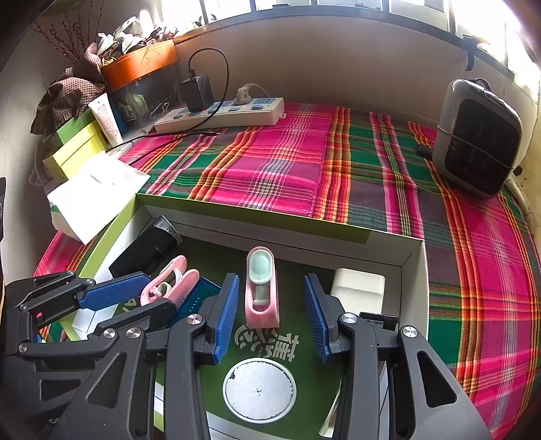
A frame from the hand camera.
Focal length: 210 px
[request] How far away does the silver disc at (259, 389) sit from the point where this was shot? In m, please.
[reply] Approximately 0.07 m
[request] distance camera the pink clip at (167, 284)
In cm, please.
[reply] Approximately 13 cm
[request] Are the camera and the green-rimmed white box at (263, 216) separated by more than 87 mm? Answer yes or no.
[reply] Yes
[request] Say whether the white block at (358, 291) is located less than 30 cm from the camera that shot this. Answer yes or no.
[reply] Yes
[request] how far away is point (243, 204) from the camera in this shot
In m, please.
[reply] Approximately 0.19 m
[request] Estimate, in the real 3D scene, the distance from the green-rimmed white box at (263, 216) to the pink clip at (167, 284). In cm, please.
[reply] Approximately 8 cm
